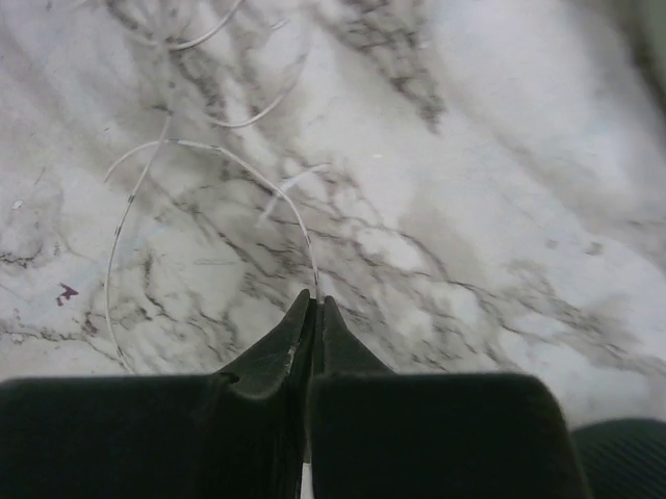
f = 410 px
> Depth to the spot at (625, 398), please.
226 millimetres
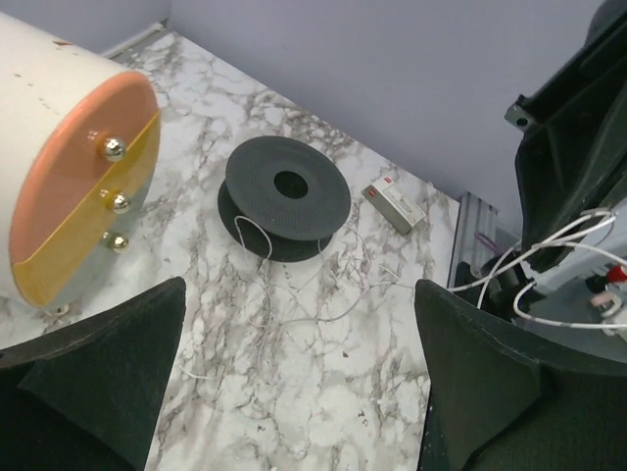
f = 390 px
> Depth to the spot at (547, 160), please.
217 millimetres
